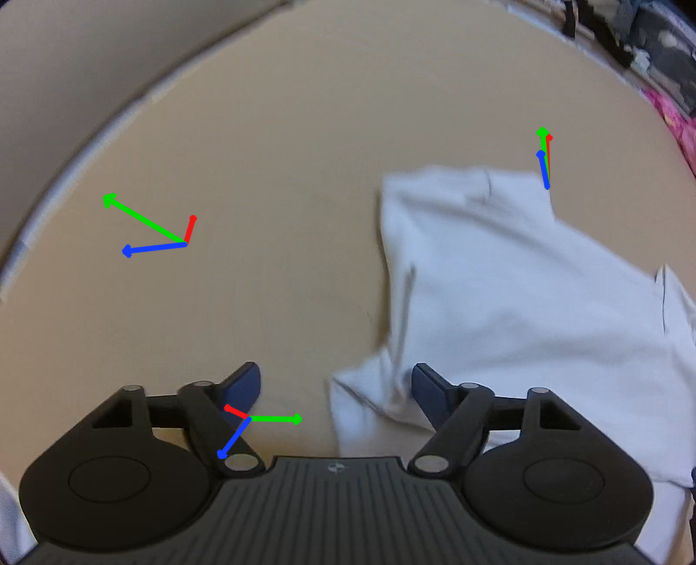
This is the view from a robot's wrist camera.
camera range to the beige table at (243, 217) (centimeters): 20.1
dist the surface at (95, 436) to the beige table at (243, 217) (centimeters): 16.6
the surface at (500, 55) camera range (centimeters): 37.6
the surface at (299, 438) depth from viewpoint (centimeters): 15.5
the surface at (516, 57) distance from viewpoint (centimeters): 38.9
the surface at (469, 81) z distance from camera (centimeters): 30.9
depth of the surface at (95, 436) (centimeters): 6.2
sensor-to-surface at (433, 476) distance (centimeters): 6.0
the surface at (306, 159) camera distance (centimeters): 22.5
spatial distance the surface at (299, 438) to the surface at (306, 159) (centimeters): 18.9
